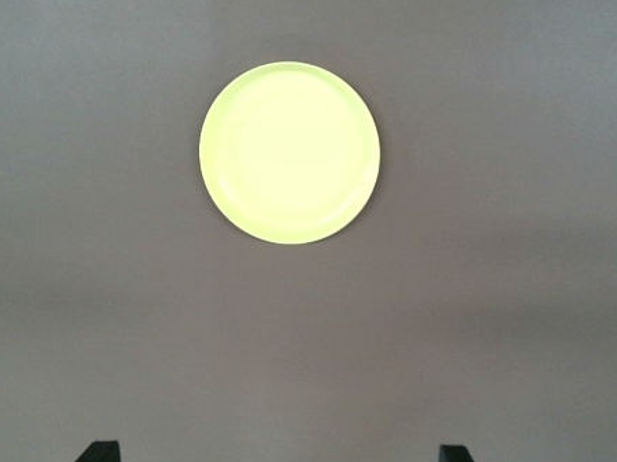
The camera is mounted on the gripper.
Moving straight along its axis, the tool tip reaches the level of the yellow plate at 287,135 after 0.416 metres.
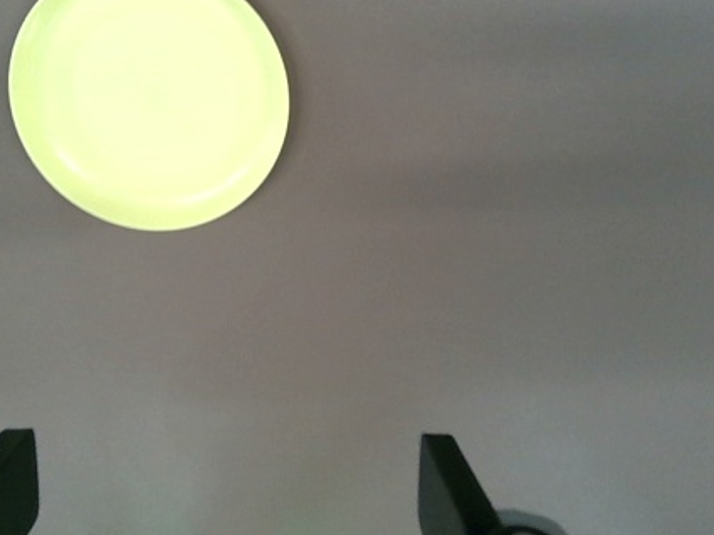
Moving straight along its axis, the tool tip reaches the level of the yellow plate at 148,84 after 0.294 metres.
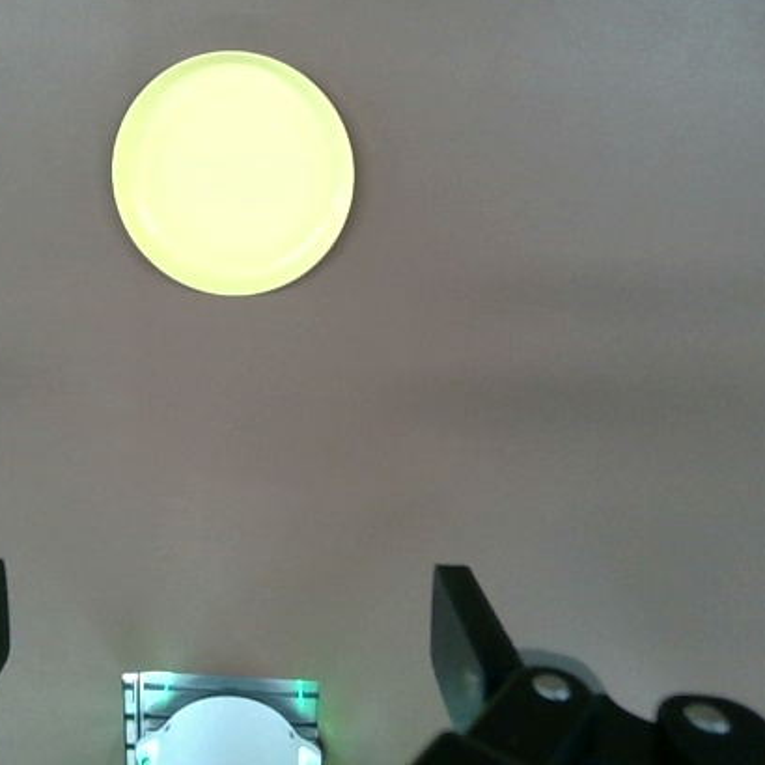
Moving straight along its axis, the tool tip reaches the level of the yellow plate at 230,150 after 0.417 metres.
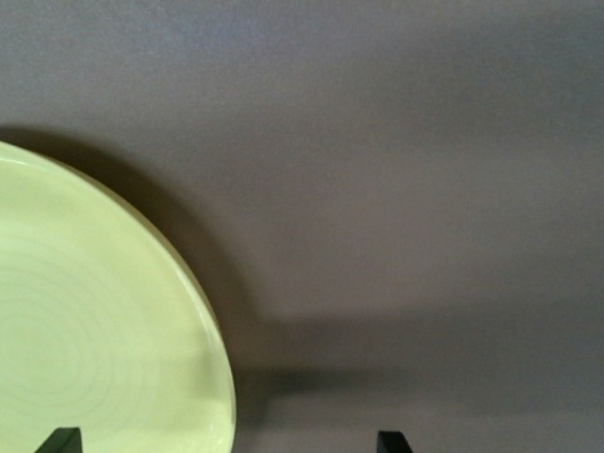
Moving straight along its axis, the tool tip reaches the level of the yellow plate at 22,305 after 0.035 metres.
